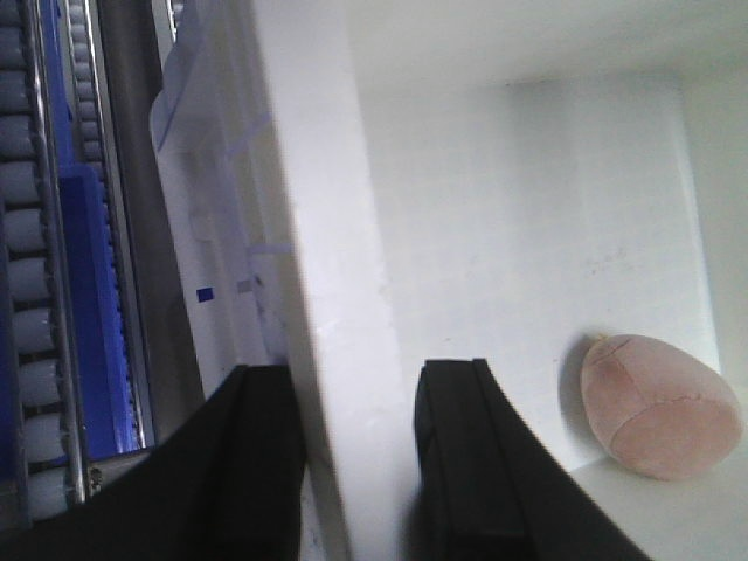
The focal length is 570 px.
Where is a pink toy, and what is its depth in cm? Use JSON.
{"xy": [660, 403], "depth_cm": 33.9}
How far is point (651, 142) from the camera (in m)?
0.411
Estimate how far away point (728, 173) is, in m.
0.407
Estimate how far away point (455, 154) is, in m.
0.354
